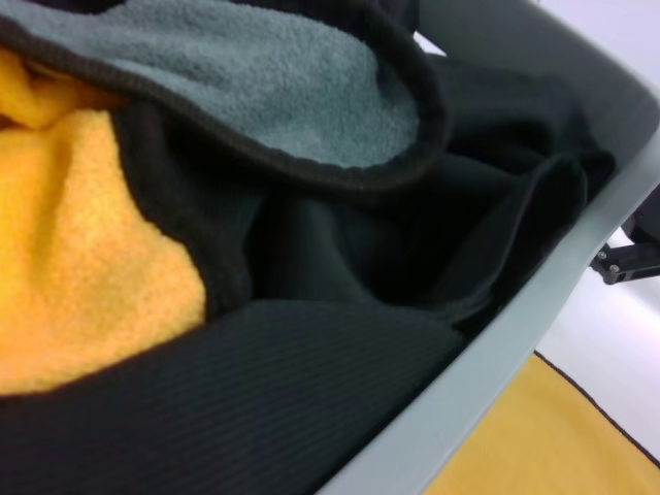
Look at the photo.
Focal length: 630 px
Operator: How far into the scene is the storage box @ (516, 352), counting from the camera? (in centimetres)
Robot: roughly 13.5 cm
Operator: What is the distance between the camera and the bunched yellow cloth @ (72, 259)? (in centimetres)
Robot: roughly 10.1 cm
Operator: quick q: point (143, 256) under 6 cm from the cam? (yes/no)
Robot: no
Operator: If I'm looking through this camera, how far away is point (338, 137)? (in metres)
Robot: roughly 0.164 m
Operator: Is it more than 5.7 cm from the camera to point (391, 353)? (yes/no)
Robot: yes
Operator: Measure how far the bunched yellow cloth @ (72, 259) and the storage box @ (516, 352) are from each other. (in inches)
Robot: roughly 3.6 in
